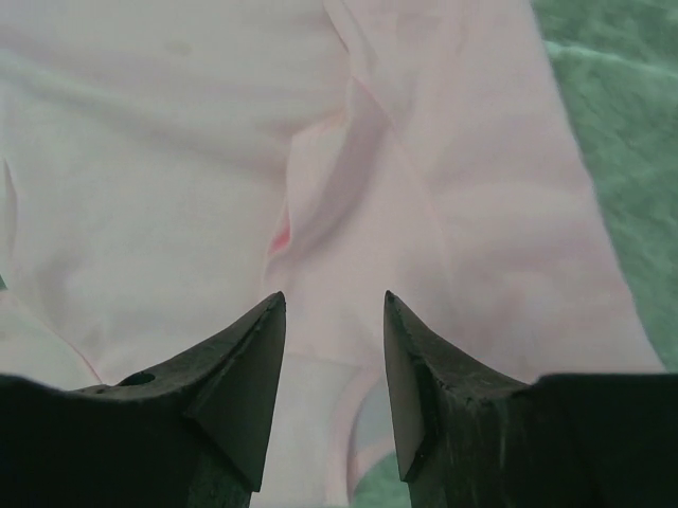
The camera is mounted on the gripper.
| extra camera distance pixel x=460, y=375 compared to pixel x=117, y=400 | 3.5 centimeters. |
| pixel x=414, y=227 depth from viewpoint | 24.2 centimeters. |
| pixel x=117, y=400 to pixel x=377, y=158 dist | 21.0 centimeters. |
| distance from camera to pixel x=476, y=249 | 24.1 centimeters. |
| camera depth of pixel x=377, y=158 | 23.8 centimeters. |
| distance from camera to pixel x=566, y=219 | 23.3 centimeters. |
